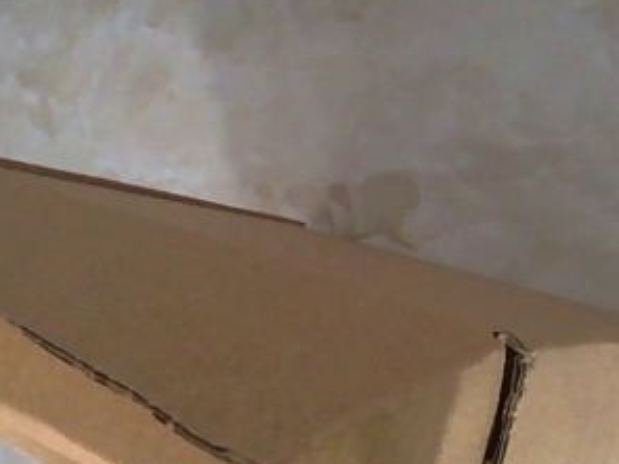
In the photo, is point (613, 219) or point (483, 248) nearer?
point (613, 219)

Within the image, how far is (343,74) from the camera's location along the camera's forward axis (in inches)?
12.61

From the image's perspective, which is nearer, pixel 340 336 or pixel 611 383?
pixel 340 336

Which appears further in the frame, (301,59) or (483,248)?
(301,59)

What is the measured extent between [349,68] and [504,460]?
0.226m

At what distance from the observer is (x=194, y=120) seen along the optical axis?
36.4 centimetres

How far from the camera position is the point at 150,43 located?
0.388 meters

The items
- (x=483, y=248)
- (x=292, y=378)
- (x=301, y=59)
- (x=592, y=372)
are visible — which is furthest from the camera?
(x=301, y=59)

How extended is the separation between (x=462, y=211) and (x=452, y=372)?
191mm

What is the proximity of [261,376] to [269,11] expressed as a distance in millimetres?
282

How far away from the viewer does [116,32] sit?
40.3cm

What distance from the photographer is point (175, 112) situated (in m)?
0.372

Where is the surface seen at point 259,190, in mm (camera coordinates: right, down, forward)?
(-20, -17, 336)

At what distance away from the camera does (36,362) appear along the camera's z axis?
15.2 cm

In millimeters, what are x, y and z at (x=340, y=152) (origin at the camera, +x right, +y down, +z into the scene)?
(12, -30, 316)

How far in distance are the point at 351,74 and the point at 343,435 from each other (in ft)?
0.828

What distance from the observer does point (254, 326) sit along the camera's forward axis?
9.9 centimetres

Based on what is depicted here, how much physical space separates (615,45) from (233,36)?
16.4 cm

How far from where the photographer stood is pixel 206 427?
2.95 inches

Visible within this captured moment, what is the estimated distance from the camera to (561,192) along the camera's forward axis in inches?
10.32

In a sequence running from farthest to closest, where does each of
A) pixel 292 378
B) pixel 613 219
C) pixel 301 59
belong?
1. pixel 301 59
2. pixel 613 219
3. pixel 292 378

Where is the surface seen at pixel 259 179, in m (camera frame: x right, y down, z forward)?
(-0.020, -0.021, 0.337)
